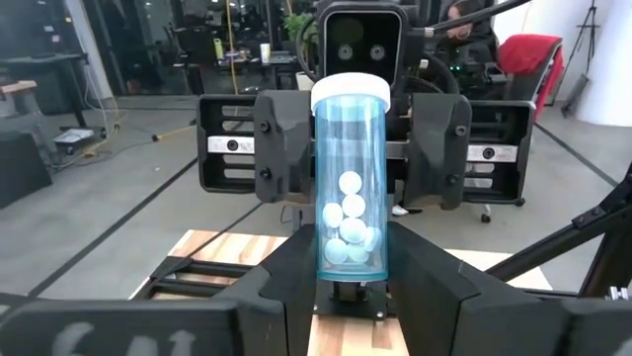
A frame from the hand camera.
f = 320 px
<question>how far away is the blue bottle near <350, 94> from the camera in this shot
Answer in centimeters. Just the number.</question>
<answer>10.5</answer>
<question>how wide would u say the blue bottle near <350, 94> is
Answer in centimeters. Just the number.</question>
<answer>2.2</answer>
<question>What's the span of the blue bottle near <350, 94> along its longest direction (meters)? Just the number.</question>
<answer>0.066</answer>
